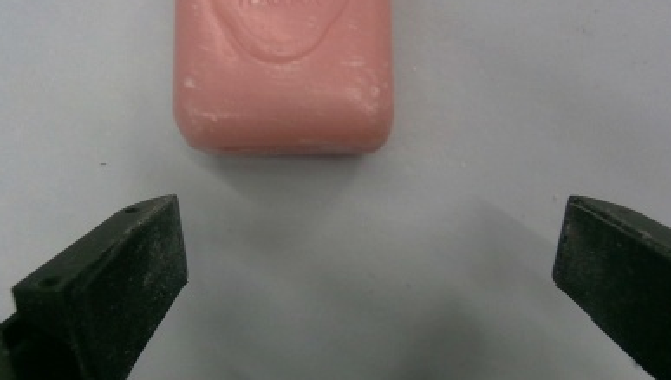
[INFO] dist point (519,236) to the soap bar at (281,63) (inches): 3
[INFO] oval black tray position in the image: Oval black tray not found.
